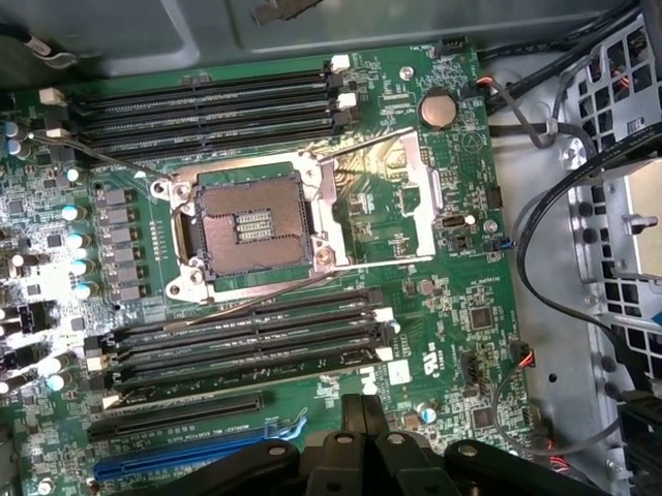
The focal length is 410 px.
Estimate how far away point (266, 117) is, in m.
0.23
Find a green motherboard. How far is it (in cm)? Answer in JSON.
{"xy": [364, 247], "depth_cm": 23.5}
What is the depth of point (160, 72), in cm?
22.4
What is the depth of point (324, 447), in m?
0.10
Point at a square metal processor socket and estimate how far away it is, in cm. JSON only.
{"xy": [253, 222], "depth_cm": 22.7}
